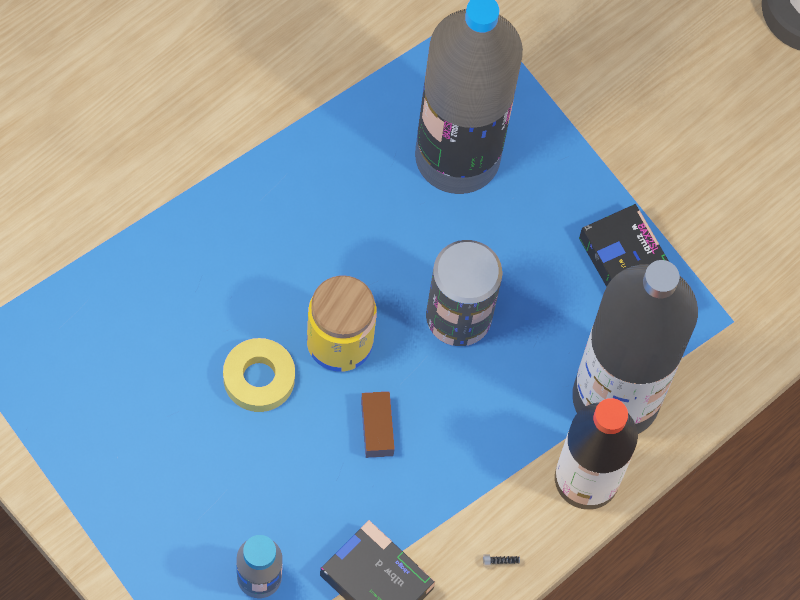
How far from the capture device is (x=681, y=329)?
2359 mm

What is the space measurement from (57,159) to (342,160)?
288mm

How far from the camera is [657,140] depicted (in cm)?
270.4

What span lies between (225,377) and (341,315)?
14.2cm

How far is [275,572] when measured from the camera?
2.45 metres

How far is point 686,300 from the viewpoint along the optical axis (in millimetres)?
2355

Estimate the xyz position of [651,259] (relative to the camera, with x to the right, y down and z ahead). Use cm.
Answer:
(25.0, -4.0, 262.2)

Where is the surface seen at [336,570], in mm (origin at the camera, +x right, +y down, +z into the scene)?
(-60, 255, 2486)

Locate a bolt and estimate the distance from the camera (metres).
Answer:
[499,560], 2.518 metres

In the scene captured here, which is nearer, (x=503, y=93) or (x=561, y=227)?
(x=503, y=93)

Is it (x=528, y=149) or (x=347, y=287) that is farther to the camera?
(x=528, y=149)

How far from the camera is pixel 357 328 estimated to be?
2.50 m

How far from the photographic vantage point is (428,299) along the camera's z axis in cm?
257.7

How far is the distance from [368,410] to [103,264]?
30.7cm

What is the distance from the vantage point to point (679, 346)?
7.773ft

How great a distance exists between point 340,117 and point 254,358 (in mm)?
284

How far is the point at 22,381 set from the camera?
8.429 ft

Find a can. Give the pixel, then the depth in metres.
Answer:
(463, 292), 2.497 metres

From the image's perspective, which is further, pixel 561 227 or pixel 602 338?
pixel 561 227
